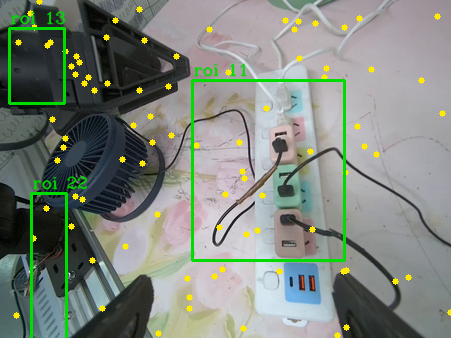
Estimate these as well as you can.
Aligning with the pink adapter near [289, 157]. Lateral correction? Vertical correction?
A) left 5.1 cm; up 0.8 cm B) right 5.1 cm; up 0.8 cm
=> B)
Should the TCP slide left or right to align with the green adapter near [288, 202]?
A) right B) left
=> A)
